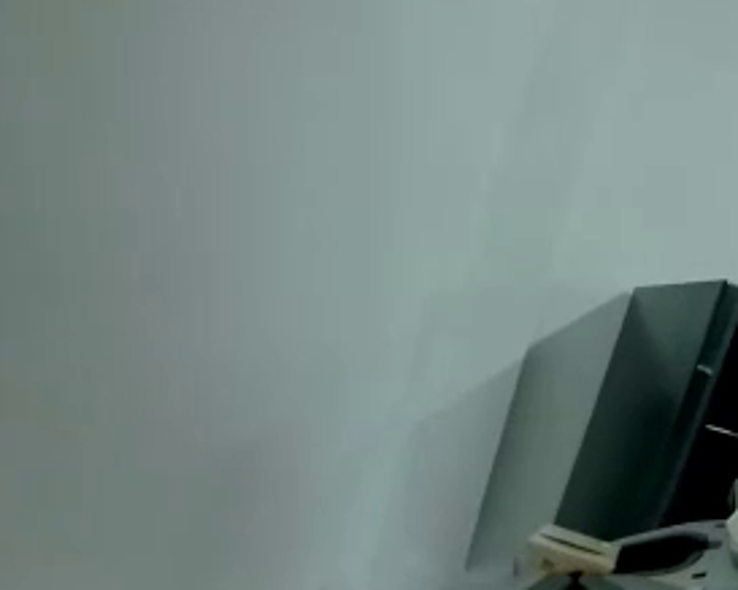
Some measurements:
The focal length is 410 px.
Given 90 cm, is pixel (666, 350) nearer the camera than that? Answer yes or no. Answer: yes
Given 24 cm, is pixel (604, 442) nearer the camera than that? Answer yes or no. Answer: no
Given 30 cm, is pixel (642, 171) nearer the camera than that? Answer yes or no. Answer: no
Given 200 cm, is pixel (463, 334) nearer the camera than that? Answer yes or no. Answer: yes
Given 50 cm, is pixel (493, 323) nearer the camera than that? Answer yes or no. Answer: no
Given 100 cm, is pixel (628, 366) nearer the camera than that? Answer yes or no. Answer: yes
